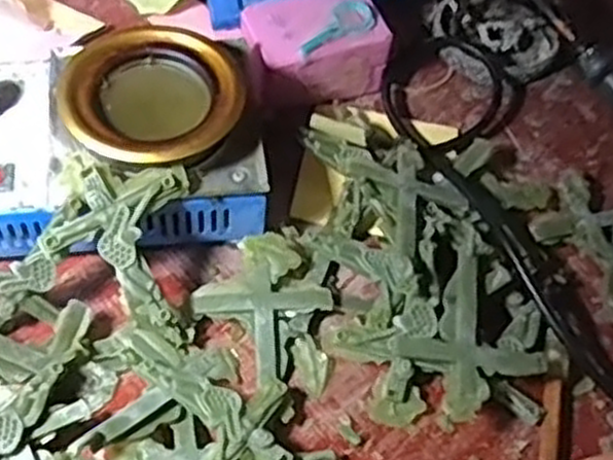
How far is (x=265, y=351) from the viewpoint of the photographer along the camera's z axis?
343 millimetres

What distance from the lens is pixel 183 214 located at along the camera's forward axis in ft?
1.165

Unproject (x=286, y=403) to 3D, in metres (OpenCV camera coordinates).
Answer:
(-0.009, 0.071, 0.329)

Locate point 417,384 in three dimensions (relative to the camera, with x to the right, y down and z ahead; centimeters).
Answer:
(4.6, 6.6, 34.5)

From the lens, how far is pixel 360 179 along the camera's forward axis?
0.376 metres

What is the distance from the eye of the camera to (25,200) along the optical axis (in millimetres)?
338

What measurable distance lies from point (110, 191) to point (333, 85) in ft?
0.486

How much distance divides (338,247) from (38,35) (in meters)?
0.211

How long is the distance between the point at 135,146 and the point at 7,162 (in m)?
0.060

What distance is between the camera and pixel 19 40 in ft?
1.462

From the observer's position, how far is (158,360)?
1.066ft

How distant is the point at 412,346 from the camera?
0.340m

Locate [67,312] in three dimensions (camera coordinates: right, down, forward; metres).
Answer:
(-0.101, 0.035, 0.336)

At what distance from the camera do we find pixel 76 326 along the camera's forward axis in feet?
1.096

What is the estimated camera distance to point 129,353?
32.8 cm
